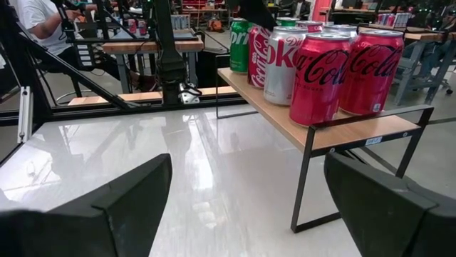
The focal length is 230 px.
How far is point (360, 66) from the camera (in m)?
0.329
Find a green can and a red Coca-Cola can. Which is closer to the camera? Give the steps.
Green can: at (286, 21), depth ≈ 40.9 cm
Red Coca-Cola can: at (322, 57), depth ≈ 27.6 cm
Depths: 27.6 < 40.9
Closer to the camera: red Coca-Cola can
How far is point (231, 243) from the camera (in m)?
0.339
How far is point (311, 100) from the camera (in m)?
0.305
